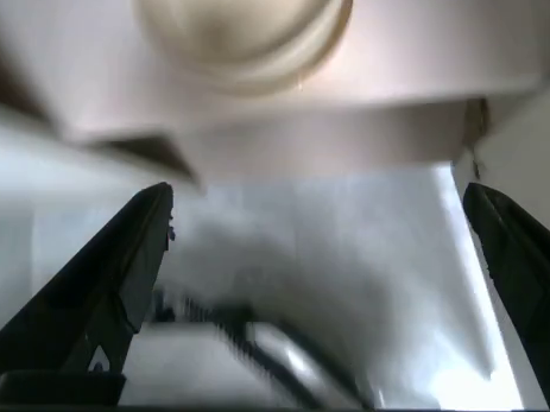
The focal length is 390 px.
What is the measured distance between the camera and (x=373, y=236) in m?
0.70

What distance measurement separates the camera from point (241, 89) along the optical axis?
33.3 cm

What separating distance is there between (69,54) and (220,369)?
0.39m

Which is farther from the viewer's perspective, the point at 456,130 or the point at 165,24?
the point at 456,130

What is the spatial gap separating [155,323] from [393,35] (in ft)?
1.49

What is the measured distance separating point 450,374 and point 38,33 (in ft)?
2.42

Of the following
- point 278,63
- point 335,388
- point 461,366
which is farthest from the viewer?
point 461,366

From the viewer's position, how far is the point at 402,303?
0.68 meters

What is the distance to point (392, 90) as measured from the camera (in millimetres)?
300

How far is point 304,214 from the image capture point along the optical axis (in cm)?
73.2

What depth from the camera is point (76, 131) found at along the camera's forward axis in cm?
36.6

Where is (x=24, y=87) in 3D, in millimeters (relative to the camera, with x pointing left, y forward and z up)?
(228, 368, 109)

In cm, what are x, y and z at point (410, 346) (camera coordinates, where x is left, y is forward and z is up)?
(-23.5, 67.2, -24.3)

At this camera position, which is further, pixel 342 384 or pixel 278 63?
pixel 342 384

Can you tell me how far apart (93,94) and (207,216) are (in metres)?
0.43

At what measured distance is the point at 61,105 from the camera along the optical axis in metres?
0.37

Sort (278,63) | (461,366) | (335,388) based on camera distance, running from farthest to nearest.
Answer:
(461,366) → (335,388) → (278,63)

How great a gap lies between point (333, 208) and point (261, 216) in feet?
0.45

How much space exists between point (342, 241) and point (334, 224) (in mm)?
34

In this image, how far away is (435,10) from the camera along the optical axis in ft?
0.99

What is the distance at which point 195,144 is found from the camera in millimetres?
661

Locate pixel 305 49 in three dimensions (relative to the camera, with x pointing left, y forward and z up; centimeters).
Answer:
(-2.3, 29.0, 11.7)

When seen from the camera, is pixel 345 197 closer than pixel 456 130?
No
